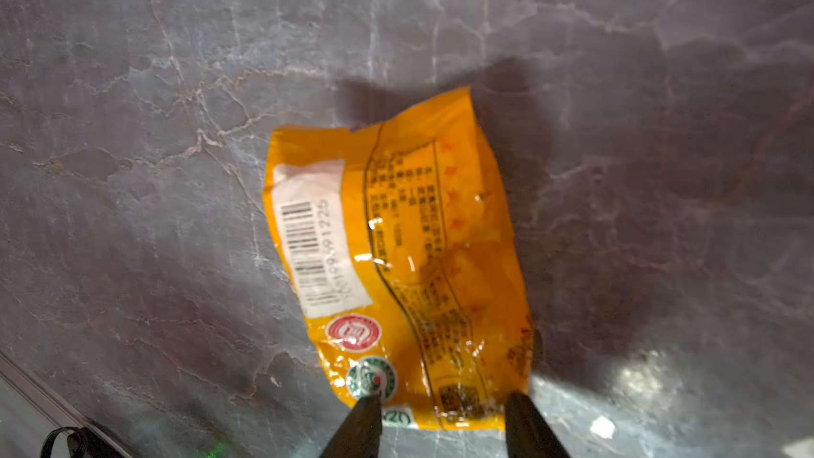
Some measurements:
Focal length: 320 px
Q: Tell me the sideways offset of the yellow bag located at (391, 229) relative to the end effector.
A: left: 0.5 inches
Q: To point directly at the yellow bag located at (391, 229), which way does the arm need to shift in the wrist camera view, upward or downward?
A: up
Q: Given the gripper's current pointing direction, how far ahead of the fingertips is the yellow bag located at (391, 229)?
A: 0.3 inches
